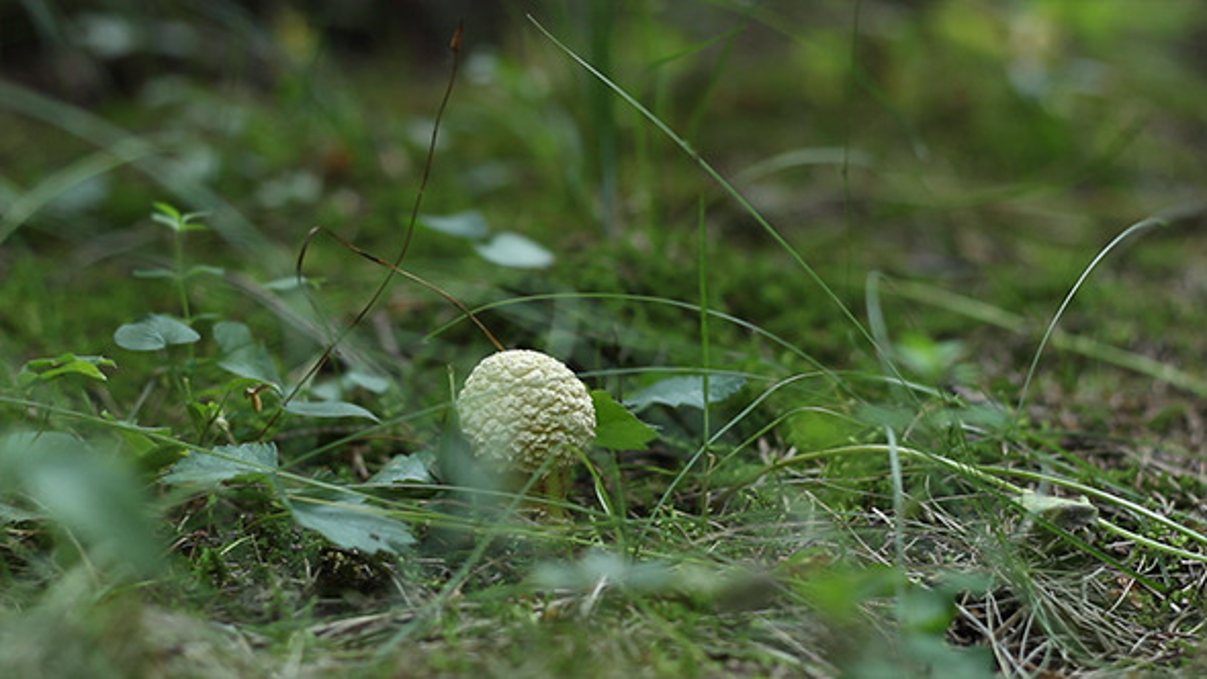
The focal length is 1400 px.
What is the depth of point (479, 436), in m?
0.40
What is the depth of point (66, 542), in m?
0.37
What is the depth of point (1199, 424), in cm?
51.0
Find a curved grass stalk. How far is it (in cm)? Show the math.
Pixel: (721, 183)
Edge pixels: (528, 15), (880, 350)
Apparent size = √((880 − 528)² + (350 − 15)²) = 486 px
Real size ≈ 14.1 cm
Depth = focal length × real size / apparent size = 1400 × 14.1 / 486 = 40.6 cm
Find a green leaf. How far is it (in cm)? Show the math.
Pixel: (352, 526)
Edge pixels: (289, 506), (414, 542)
Apparent size = √((414 − 289)² + (542 − 506)²) = 130 px
Real size ≈ 3.3 cm
Depth = focal length × real size / apparent size = 1400 × 3.3 / 130 = 35.5 cm
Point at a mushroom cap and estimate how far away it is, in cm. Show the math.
Pixel: (526, 412)
Edge pixels: (461, 393), (594, 430)
Apparent size = √((594 − 461)² + (430 − 393)²) = 138 px
Real size ≈ 3.9 cm
Depth = focal length × real size / apparent size = 1400 × 3.9 / 138 = 39.6 cm
